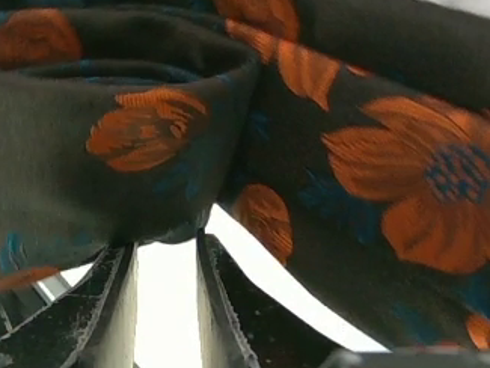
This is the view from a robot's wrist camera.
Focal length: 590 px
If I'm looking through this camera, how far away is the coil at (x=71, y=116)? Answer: 4.1 inches
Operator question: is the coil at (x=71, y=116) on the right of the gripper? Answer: no
